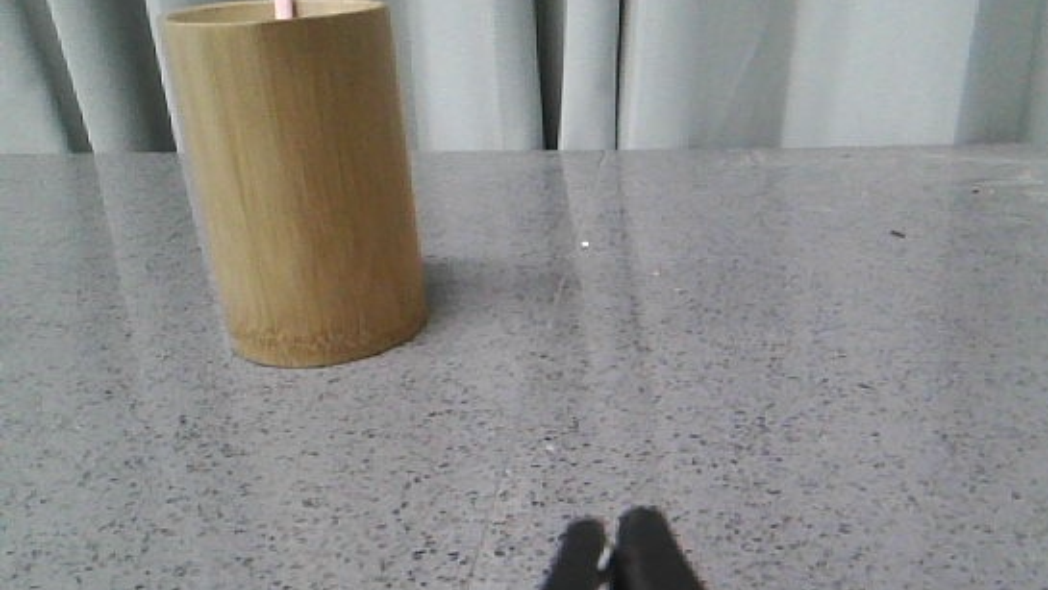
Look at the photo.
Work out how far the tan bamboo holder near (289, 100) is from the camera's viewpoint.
I'd say 323 mm.
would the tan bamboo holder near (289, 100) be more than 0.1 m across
no
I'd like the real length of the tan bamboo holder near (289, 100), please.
126 mm.
